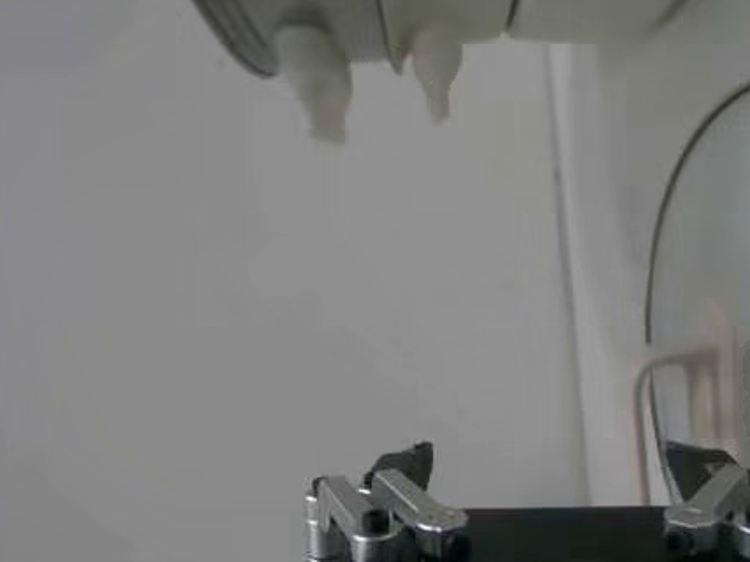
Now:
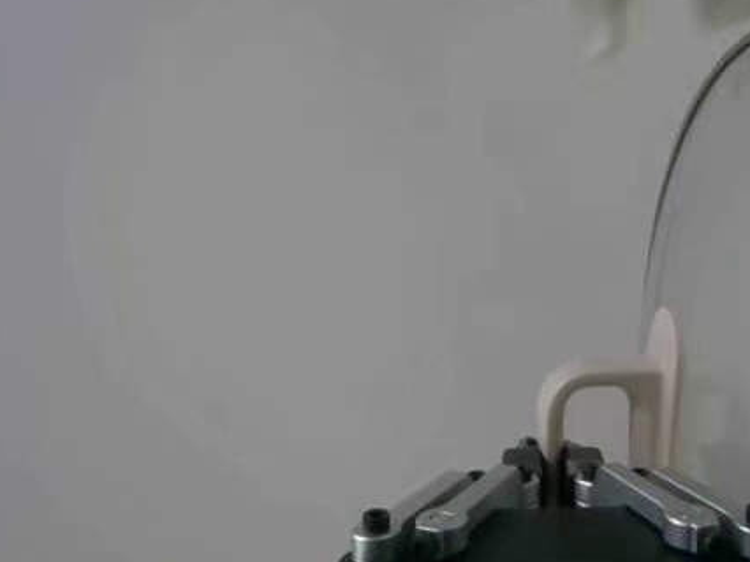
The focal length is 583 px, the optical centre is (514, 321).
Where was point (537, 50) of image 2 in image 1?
[355, 116]
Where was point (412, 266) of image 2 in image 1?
[233, 324]
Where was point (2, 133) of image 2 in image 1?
out of view
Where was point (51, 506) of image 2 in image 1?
out of view
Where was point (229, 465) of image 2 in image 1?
[17, 552]
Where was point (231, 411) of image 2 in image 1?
[21, 489]
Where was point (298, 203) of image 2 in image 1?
[104, 261]
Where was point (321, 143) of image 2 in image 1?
[129, 200]
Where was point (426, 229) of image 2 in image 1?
[247, 287]
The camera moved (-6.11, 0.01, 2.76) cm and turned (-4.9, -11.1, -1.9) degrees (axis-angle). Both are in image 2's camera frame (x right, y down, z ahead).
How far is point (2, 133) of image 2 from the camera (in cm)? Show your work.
In image 1: out of view, so can't triangulate
Estimated depth ≈ 59.7 cm
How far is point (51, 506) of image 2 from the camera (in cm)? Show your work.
In image 1: out of view, so can't triangulate
Estimated depth ≈ 66.4 cm
